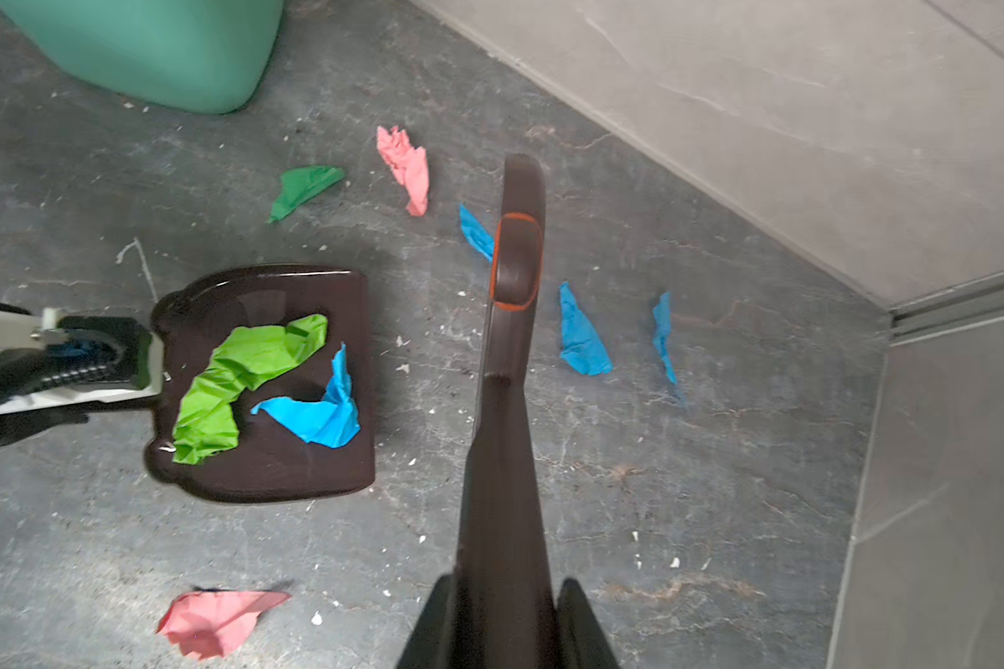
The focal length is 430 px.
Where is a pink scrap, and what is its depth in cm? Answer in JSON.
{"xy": [403, 156], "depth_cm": 44.5}
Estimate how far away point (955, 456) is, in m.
0.47
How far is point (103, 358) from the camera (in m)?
0.20
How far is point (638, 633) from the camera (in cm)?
39.8
